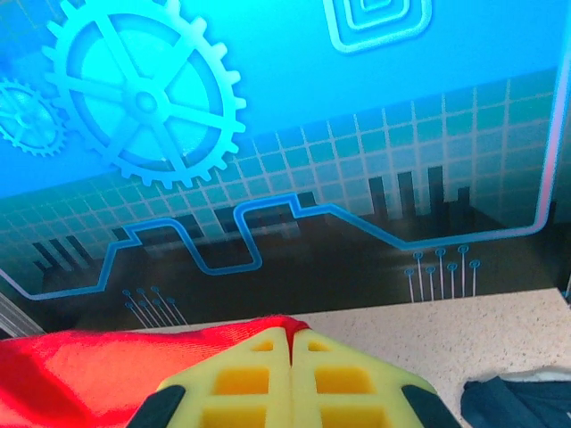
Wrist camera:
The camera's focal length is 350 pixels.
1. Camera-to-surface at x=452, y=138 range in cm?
47.4 cm
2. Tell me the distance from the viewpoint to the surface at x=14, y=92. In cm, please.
50.6 cm
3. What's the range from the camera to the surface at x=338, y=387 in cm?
7.2 cm
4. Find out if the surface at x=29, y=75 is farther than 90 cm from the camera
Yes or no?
no
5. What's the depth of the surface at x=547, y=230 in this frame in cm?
54.3 cm
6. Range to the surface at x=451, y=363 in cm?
56.4 cm
